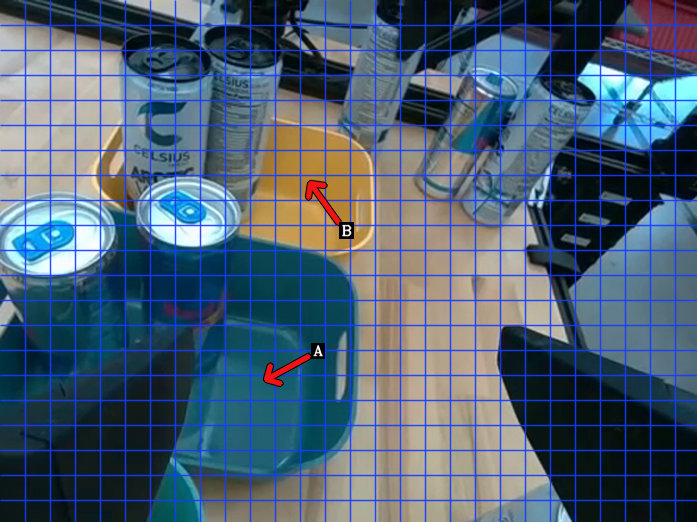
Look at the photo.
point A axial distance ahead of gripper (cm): 19.3
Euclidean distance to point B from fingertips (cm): 35.6
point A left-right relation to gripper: left
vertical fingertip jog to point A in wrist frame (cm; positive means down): +13.7
